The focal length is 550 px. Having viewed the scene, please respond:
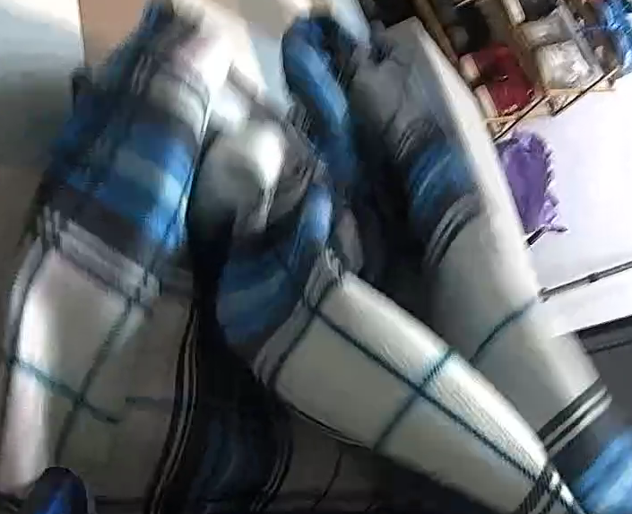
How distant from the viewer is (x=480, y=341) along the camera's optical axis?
133 mm

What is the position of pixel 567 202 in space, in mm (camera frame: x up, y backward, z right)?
(184, -1549, 766)

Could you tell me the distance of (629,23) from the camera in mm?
1350

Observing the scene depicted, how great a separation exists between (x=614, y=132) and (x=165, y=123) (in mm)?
1717

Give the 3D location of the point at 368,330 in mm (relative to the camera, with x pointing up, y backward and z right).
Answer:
(-13, -99, 10)

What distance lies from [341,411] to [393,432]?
0.035ft

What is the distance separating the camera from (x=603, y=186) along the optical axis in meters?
1.502

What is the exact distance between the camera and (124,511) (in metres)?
0.108

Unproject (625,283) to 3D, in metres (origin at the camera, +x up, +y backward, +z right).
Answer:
(-0.051, -1.464, 0.929)

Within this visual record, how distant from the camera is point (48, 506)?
8.2 centimetres

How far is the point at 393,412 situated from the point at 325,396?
13 mm

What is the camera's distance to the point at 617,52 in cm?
132.5

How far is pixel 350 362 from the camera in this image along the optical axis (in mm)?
99

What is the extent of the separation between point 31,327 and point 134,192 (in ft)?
0.114

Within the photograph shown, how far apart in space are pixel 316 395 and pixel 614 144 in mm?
1708

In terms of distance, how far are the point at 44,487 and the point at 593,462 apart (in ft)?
0.394

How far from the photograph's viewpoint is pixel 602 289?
149.5cm

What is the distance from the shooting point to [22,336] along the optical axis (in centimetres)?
9.7
